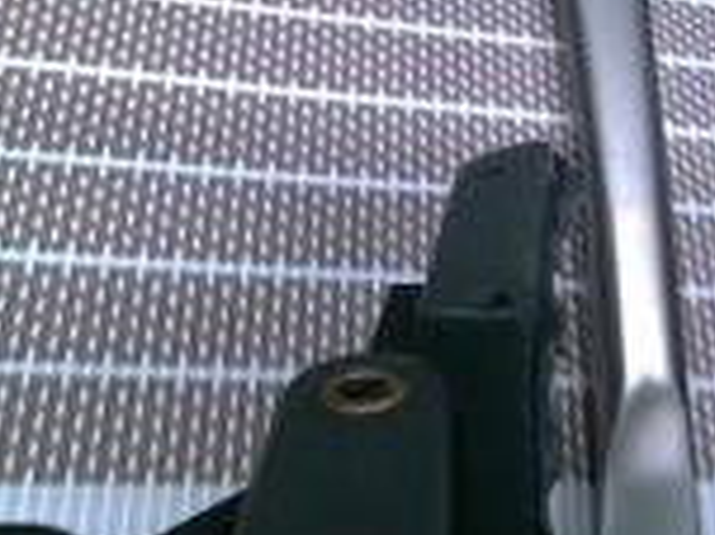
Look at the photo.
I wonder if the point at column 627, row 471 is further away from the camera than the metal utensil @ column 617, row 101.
no
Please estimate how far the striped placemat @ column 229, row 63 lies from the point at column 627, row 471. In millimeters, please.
73 mm
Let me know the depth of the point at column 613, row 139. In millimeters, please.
123 mm
